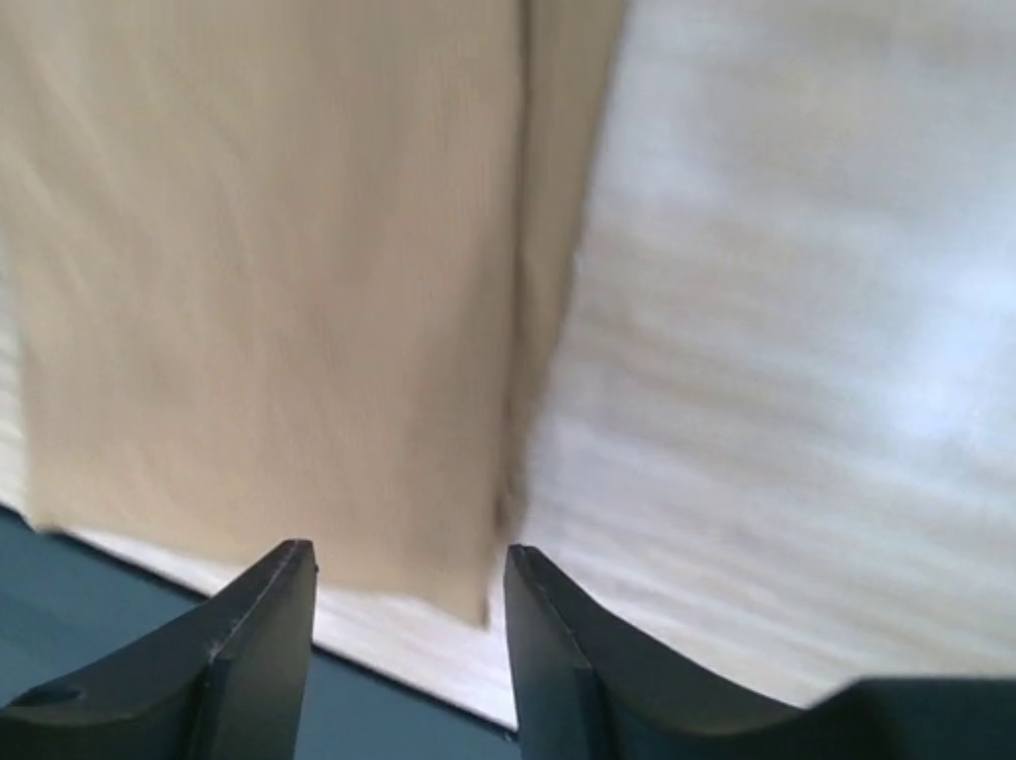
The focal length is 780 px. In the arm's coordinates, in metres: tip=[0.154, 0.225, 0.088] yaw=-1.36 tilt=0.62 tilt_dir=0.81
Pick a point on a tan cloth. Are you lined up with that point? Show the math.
Tan cloth: pixel (260, 210)
Going straight down, the gripper lands at: (512, 440)
Gap right in the picture ≈ -0.075 m
Gap up in the picture ≈ 0.059 m
Picture right, in the arm's axes = (cos(yaw), sin(yaw)) = (cos(-1.36), sin(-1.36)) = (0.209, -0.978)
Picture up, in the arm's axes = (-sin(yaw), cos(yaw)) = (0.978, 0.209)
Move = gap right · picture right + gap up · picture up = -0.075 · (0.209, -0.978) + 0.059 · (0.978, 0.209) = (0.042, 0.086) m
Target = tip + move = (0.154, 0.225) + (0.042, 0.086) = (0.196, 0.311) m
Length of the move = √(0.042² + 0.086²) = 0.096 m
Lined up (within 0.02 m)? 0.096 ≥ 0.02, so no
